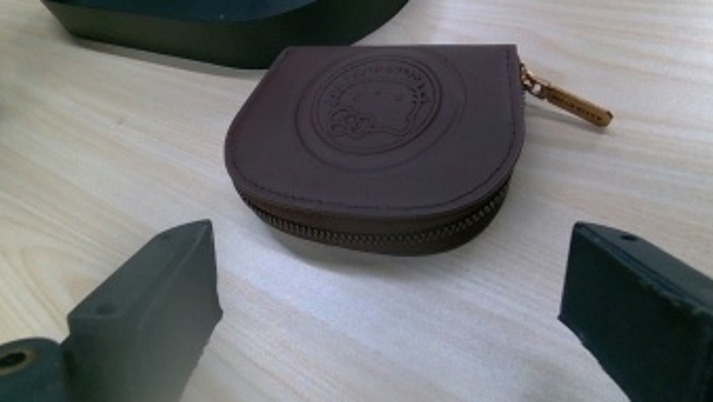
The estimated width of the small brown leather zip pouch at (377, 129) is 0.103 m.
